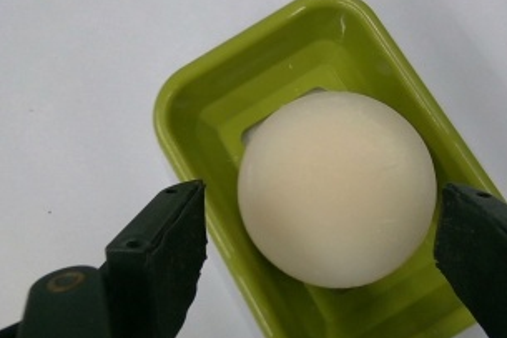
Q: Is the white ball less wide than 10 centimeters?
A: Yes.
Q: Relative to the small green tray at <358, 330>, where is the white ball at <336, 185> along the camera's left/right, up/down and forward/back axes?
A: Left: 1.1 centimeters; up: 5.3 centimeters; back: 2.3 centimeters.
